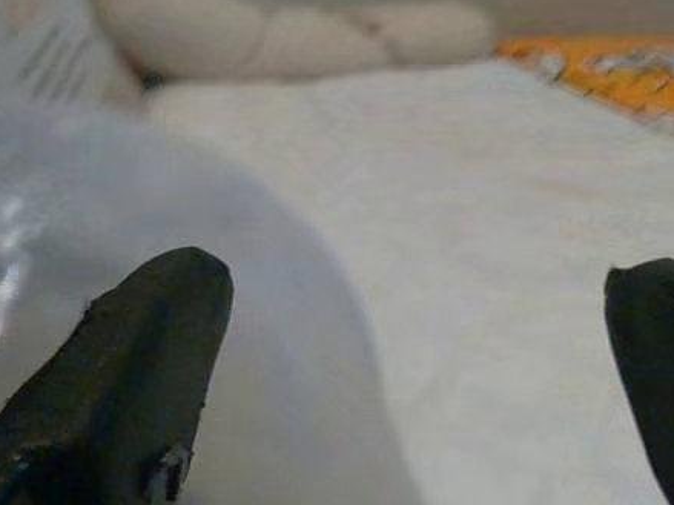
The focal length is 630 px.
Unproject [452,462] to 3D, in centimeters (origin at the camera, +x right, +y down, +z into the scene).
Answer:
(6.4, 11.8, 35.6)

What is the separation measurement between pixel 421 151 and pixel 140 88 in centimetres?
45.9

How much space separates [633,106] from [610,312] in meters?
0.936

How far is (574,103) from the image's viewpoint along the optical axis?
0.946 metres

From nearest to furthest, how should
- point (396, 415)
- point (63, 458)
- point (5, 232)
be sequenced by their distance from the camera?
point (63, 458) < point (5, 232) < point (396, 415)

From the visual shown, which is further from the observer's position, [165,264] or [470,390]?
[470,390]

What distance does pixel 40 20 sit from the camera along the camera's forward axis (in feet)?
1.966

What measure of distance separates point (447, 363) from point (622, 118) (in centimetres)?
62.1

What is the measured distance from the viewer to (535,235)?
59.7cm

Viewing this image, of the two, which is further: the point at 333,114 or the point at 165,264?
the point at 333,114

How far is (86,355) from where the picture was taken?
7.0 cm

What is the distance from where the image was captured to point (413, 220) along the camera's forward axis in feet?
2.036

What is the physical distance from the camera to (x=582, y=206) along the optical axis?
2.142 feet

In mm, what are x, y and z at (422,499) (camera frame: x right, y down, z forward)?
(45, 130, 335)

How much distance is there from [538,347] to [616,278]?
0.366 meters

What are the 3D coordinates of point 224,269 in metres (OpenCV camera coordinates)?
(-0.019, 0.003, 0.108)

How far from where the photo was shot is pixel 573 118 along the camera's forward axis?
0.885m

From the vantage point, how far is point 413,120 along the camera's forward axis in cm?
87.5

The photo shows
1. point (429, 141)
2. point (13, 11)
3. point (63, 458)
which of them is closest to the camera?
point (63, 458)

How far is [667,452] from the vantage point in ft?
0.275

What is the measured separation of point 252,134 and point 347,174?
6.82 inches

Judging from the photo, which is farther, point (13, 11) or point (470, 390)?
point (13, 11)
